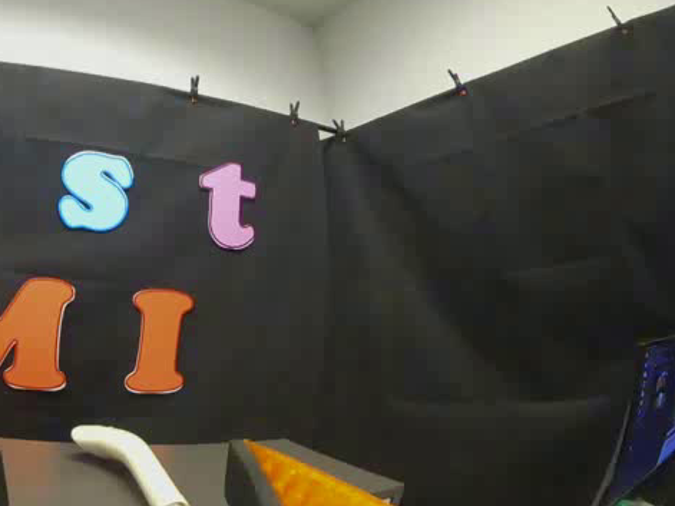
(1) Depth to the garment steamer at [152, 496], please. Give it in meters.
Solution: 0.426m
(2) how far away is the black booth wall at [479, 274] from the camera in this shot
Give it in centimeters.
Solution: 137.1cm
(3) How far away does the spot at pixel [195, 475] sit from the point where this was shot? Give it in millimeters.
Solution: 566mm
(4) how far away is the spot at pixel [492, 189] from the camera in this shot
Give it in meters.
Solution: 1.389m
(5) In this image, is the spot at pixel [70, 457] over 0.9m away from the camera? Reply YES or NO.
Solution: NO
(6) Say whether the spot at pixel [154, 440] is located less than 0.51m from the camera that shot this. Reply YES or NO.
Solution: NO
